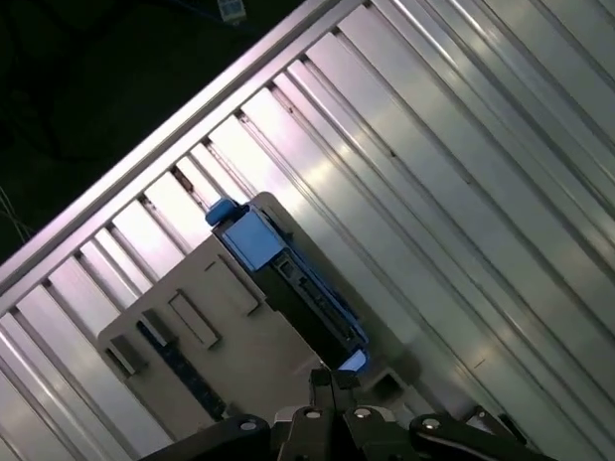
Tell me how far into the scene the spot at pixel (600, 318) sits, measured from the camera. A rough figure will do. Tell me briefly.
Answer:
Estimated at 36 centimeters.
What distance separates the spot at pixel (591, 186) from the camera? A rough figure will do. Tell me briefly.
Answer:
36 centimeters.
What's the camera's distance to the spot at pixel (519, 48)? A rough figure will do. Tell me briefly.
Answer:
The camera is 37 centimeters from the spot at pixel (519, 48).
Give the depth of the spot at pixel (373, 212) relative to the camera. A rough figure will do. Tell me briefly.
Answer:
36 centimeters, roughly.
How far into the scene is the spot at pixel (415, 290), counting from the camera? A rough figure will do. Tell me briefly.
Answer:
The depth is 36 centimeters.
Measure the straight-line distance from the spot at pixel (494, 218) to the spot at pixel (591, 186). A rough figure will do. Tell me briefly.
Answer:
10 centimeters
How far apart are the spot at pixel (415, 290) and the spot at pixel (600, 318) in real space, point to point? A rough figure will do. Tell me briefly.
Answer:
I'd say 17 centimeters.
distance camera the spot at pixel (603, 190)
A rough figure will do. Tell me briefly.
Answer:
The spot at pixel (603, 190) sits about 36 centimeters away.
